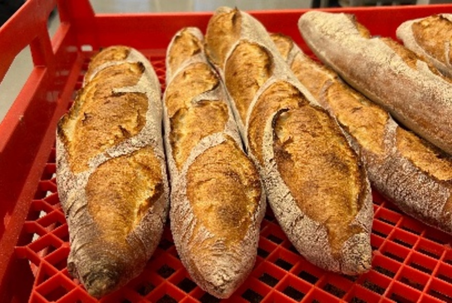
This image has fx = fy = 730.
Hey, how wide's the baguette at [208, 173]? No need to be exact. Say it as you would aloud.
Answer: three inches
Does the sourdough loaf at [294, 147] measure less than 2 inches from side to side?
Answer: no
